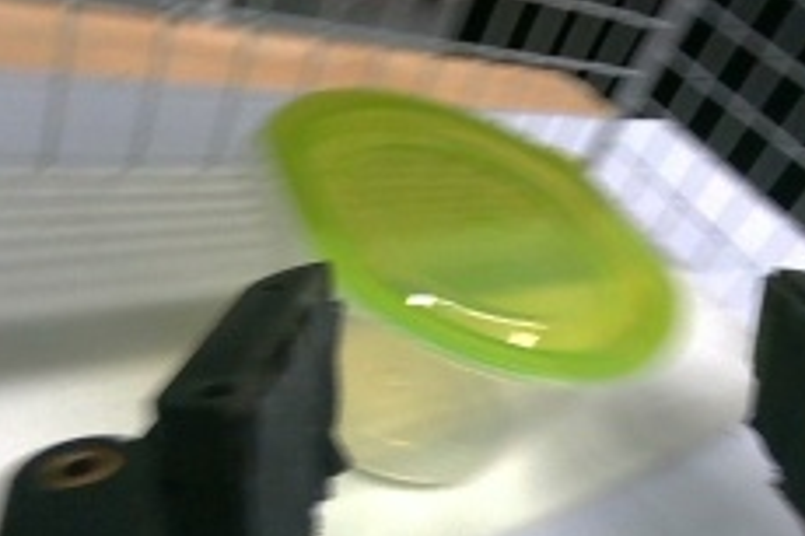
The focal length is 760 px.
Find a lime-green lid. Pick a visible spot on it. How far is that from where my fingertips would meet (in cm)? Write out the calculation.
Where the fingertips would meet: at (544, 348), depth ≈ 11.4 cm
Lime-green lid: at (481, 250), depth ≈ 18.0 cm
Forward = object depth - fingertip depth = 18.0 - 11.4 = 6.6 cm
Right of the fingertips ≈ -0.9 cm
Down from the fingertips ≈ -1.9 cm
Total distance = √(forward² + right² + down²) = √(6.6² + (-0.9)² + (-1.9)²) = 6.9 cm
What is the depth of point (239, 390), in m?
0.075
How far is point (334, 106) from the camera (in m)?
0.190
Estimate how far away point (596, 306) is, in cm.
18.0
